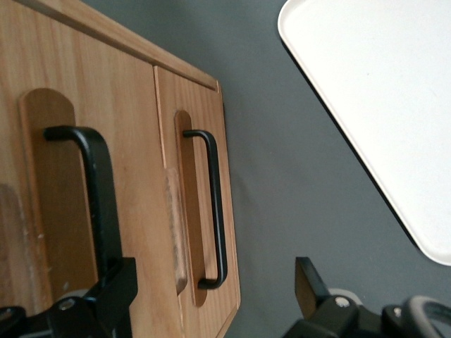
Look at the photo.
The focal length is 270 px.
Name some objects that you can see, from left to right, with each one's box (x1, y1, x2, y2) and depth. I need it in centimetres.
1. wooden cabinet: [0, 0, 240, 337], 19.7 cm
2. white tray: [278, 0, 451, 265], 32.8 cm

